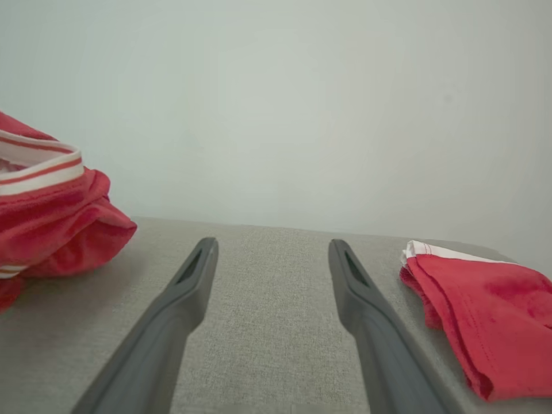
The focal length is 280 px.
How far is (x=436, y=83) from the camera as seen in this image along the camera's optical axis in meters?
0.531

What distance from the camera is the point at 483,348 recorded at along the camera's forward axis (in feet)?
0.646

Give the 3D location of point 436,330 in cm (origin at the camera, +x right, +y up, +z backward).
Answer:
(14.2, -11.0, -24.8)

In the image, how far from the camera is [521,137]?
551 millimetres

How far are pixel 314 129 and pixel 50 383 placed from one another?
55.0 centimetres

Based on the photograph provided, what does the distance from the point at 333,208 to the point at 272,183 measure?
0.156m

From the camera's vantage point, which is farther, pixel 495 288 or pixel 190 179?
pixel 190 179

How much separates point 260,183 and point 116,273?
16.12 inches

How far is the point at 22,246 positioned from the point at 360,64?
567 millimetres

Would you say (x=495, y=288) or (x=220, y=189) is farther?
(x=220, y=189)

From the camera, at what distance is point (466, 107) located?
1.780ft

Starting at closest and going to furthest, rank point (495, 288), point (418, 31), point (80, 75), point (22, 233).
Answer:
point (22, 233) → point (495, 288) → point (418, 31) → point (80, 75)

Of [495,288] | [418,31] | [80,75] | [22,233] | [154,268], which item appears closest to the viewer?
[22,233]

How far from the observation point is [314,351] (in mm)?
220

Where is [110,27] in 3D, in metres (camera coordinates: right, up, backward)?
(-0.336, 0.363, -0.555)

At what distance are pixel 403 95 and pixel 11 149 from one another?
58.8 centimetres

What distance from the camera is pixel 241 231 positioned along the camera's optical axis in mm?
399

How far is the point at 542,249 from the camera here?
2.120ft

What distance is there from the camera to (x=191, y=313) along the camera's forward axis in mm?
82

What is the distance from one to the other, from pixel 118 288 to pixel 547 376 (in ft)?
1.139

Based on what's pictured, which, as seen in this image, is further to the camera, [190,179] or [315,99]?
[190,179]

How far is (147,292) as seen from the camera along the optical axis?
266mm

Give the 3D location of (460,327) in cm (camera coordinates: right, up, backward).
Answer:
(13.7, -9.0, -20.7)
